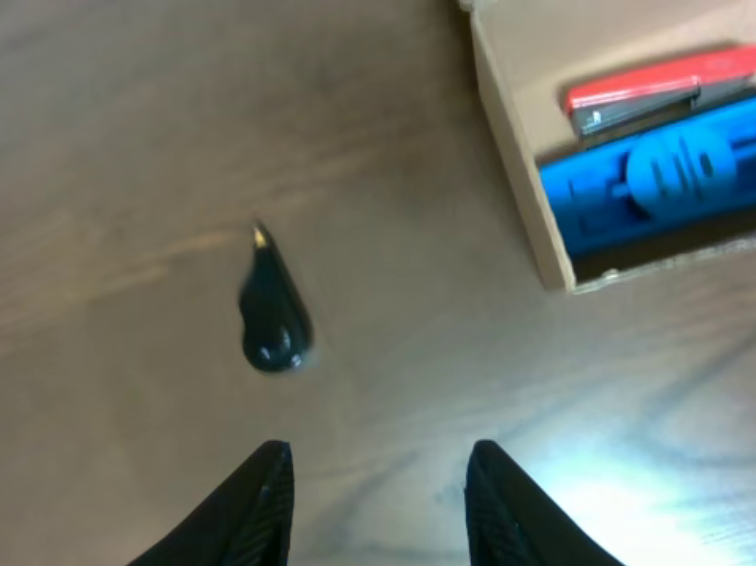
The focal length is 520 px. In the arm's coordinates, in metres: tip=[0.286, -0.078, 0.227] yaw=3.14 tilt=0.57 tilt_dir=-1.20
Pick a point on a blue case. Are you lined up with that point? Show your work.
Blue case: at (736, 157)
Spot straight below the gripper: (456, 366)
Offset right in the image ≈ 0.149 m
Offset up in the image ≈ 0.116 m
Image right, in the arm's axes = (cos(yaw), sin(yaw)) = (cos(3.14), sin(3.14)) = (-1.000, 0.002)
Image up, in the arm's axes = (-sin(yaw), cos(yaw)) = (-0.002, -1.000)
Move = offset right · image right + offset up · image up = 0.149 · (-1.000, 0.002) + 0.116 · (-0.002, -1.000) = (-0.149, -0.116) m
Target = tip + move = (0.286, -0.078) + (-0.149, -0.116) = (0.137, -0.194) m
Distance to move = √((-0.149)² + (-0.116)²) = 0.189 m
Lined up (within 0.02 m)? 0.189 ≥ 0.02, so no
